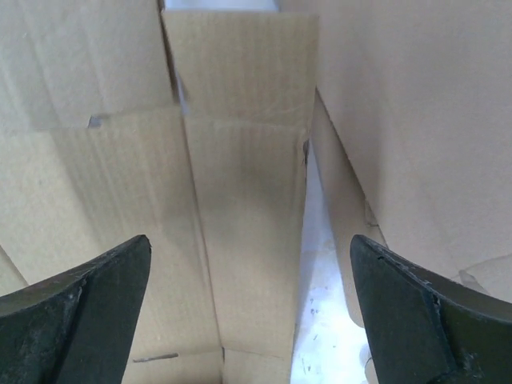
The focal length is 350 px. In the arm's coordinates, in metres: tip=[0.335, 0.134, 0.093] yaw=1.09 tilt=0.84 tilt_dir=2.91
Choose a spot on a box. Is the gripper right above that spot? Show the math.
Box: at (69, 164)
Where the gripper would land: (285, 218)
Gap right in the image ~ -0.158 m
Gap up in the image ~ 0.035 m
Image right, in the arm's axes = (cos(yaw), sin(yaw)) = (cos(1.09), sin(1.09)) = (0.462, 0.887)
Image up, in the arm's axes = (-sin(yaw), cos(yaw)) = (-0.887, 0.462)
Move = gap right * image right + gap up * image up = -0.158 * (0.462, 0.887) + 0.035 * (-0.887, 0.462) = (-0.104, -0.124) m
Goal = tip + move = (0.335, 0.134) + (-0.104, -0.124) = (0.231, 0.010) m
Length of the move = sqrt((-0.104)**2 + (-0.124)**2) = 0.162 m
Lined up (within 0.02 m)? 0.162 >= 0.02, so no
